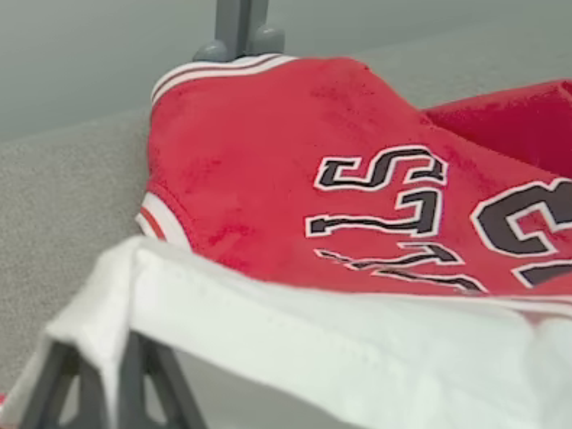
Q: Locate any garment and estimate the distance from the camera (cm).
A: x=433, y=264, 32.8 cm
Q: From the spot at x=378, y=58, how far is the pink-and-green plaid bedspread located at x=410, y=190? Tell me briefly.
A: No pink-and-green plaid bedspread in view, so I can't say.
